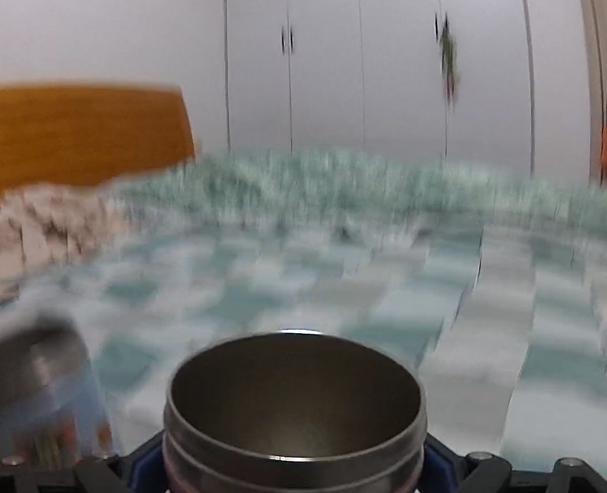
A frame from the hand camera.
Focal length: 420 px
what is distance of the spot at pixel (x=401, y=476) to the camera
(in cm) approximately 9.1 cm
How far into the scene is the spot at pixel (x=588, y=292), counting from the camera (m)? approximately 0.567 m
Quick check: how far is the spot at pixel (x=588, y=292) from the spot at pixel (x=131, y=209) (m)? approximately 1.158 m
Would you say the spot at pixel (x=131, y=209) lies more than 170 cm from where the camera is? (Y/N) N
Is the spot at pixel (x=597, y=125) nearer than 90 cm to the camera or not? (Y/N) N
